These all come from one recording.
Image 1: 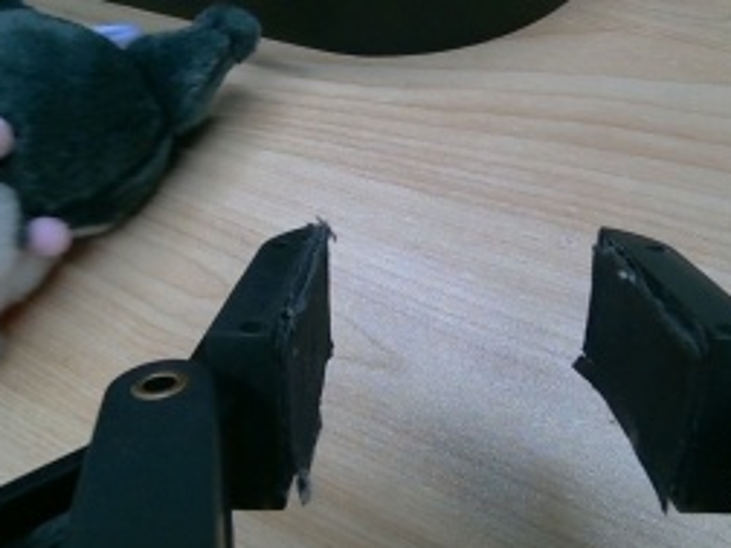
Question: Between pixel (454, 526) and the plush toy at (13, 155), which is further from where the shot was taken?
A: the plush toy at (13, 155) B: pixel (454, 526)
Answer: A

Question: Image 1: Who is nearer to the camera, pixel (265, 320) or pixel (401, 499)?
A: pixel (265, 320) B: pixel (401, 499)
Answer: A

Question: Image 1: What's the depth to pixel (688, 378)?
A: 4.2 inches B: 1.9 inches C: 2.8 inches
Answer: C

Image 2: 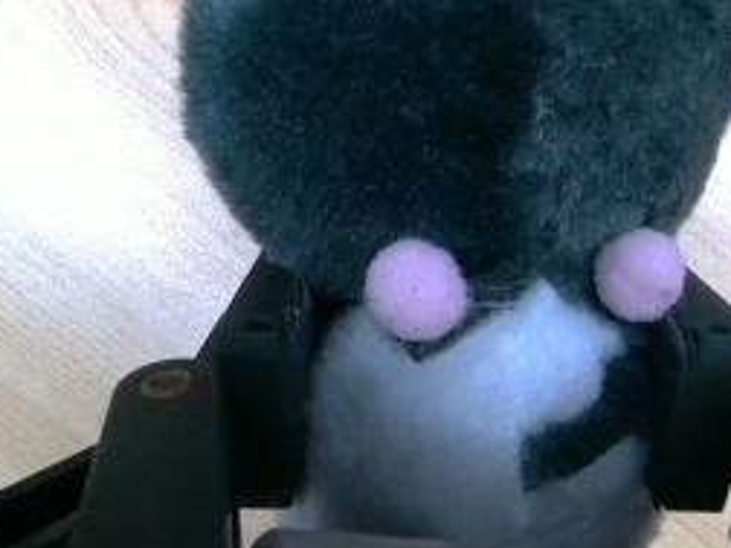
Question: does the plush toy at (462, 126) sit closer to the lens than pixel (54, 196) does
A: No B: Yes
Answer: B

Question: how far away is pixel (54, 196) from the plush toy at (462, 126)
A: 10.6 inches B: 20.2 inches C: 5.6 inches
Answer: C

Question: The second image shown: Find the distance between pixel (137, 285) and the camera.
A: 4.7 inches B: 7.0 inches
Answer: B

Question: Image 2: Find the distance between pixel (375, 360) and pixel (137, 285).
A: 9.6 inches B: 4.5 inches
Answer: B

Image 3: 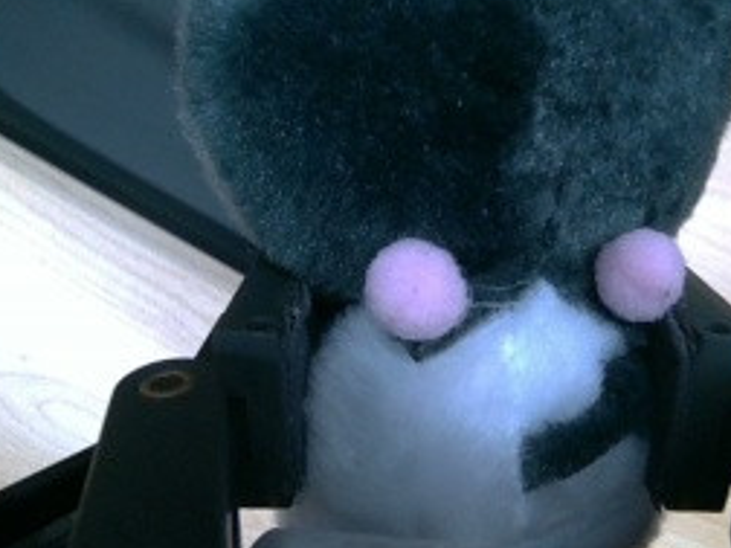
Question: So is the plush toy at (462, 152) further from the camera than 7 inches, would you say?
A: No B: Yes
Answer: A

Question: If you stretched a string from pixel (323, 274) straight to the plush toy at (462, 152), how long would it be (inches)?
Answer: 0.9 inches

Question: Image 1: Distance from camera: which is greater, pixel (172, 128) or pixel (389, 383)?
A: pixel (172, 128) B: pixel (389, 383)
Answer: A

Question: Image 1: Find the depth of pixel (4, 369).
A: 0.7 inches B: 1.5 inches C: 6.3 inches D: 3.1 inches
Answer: C

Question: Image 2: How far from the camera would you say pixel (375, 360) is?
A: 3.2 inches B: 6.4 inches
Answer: A

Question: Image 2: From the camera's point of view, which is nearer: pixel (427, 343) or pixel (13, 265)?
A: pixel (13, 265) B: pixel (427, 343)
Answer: B

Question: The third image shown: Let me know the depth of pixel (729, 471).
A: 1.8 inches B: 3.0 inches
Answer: B

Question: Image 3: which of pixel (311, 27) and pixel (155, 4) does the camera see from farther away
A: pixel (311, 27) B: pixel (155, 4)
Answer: B

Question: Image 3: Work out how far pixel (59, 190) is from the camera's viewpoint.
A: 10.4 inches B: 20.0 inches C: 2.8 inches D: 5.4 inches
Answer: A

